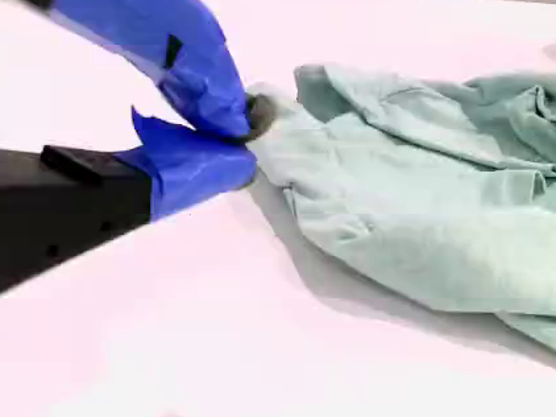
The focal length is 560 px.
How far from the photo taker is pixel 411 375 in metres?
0.156

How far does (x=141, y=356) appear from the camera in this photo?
169 millimetres

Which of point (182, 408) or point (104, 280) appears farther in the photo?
point (104, 280)

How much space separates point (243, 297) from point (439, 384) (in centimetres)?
6.7

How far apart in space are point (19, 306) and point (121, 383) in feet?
0.178

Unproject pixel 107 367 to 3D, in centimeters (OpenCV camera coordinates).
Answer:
(-4.6, 4.7, 16.7)

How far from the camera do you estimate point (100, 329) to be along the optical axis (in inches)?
7.11

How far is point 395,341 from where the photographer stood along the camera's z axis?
167 mm

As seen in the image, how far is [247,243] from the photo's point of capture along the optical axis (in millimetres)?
217

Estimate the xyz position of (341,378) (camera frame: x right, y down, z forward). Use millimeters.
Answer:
(17, 49, 156)

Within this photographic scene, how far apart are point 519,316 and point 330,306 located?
5.6cm

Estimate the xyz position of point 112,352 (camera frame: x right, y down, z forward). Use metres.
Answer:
(-0.047, 0.044, 0.172)

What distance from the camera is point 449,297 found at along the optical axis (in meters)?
0.171

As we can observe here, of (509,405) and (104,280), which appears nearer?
(509,405)

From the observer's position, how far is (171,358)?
0.551 feet

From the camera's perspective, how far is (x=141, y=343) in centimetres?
17.4

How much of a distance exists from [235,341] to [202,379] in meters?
0.016

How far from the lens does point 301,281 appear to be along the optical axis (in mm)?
194

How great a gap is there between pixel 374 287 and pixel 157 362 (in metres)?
0.071
